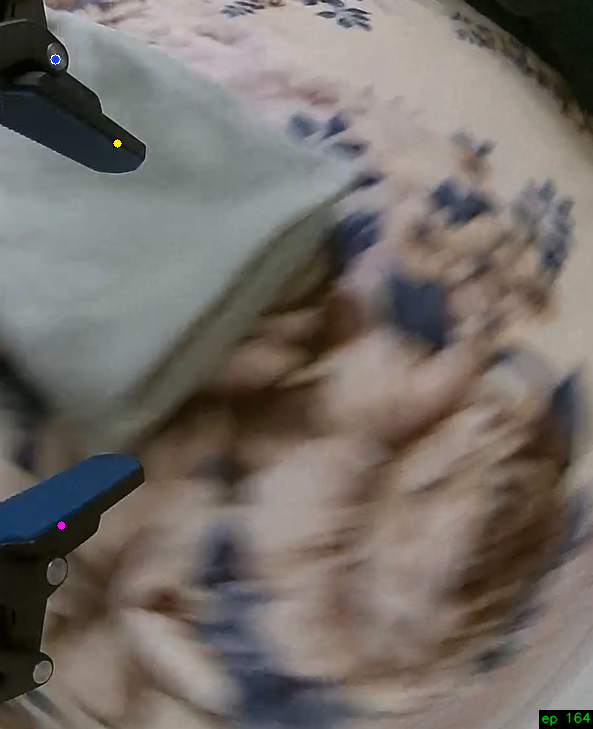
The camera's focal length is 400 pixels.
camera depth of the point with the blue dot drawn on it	52 mm.
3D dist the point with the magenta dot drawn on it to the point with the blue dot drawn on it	99 mm.
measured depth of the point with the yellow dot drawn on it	85 mm.
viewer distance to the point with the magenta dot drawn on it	69 mm.
